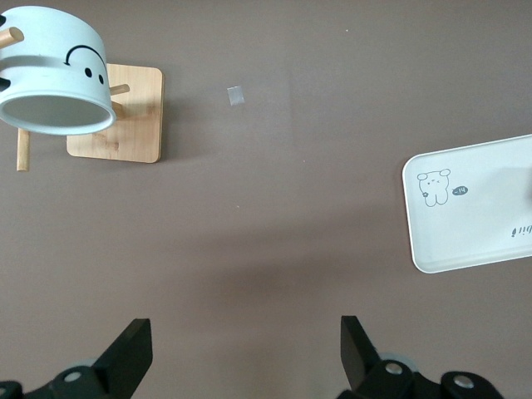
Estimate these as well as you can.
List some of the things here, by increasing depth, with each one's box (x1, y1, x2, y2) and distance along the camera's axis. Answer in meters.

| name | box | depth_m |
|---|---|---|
| white mug | [0, 6, 116, 135] | 0.270 |
| wooden mug rack | [0, 27, 164, 171] | 0.554 |
| white rectangular tray | [403, 135, 532, 273] | 0.575 |

